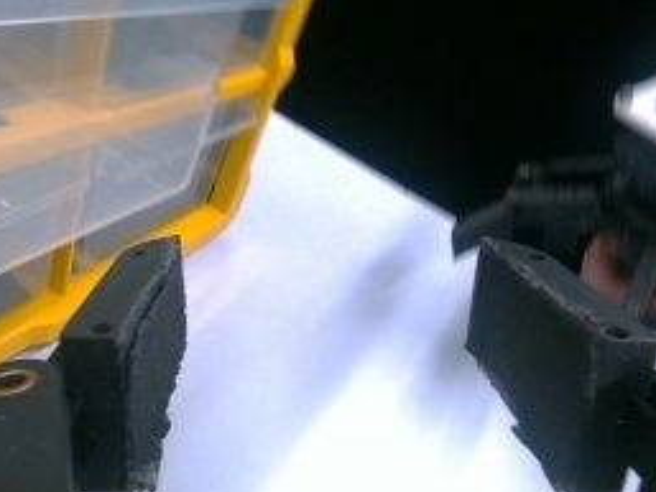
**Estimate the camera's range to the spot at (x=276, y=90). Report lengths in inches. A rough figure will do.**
Roughly 12 in.

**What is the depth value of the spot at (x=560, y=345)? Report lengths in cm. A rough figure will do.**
Roughly 8 cm.

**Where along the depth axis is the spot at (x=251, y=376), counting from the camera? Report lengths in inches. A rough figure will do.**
11 in from the camera.

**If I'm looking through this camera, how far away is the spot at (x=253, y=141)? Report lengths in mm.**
That's 321 mm.

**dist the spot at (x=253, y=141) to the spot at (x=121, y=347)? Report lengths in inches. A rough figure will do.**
~10 in

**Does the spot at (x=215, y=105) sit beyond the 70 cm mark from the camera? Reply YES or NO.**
NO

